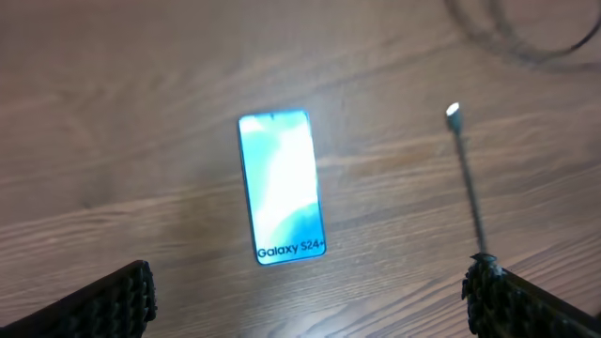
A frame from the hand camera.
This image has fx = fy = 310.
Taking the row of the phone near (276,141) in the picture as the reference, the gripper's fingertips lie below it.
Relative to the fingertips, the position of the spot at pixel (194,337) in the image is lower.
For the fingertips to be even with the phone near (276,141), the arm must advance 23.8 cm.
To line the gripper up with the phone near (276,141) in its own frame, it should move 2.6 cm left and 4.5 cm down.
